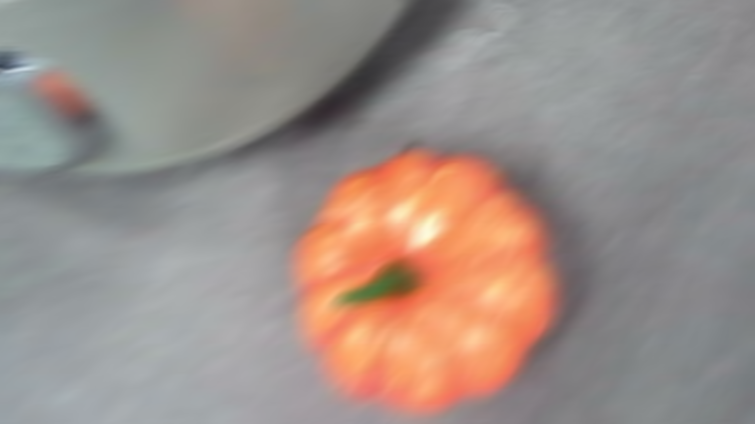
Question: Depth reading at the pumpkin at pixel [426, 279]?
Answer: 256 millimetres

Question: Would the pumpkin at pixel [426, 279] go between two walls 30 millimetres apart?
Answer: nope

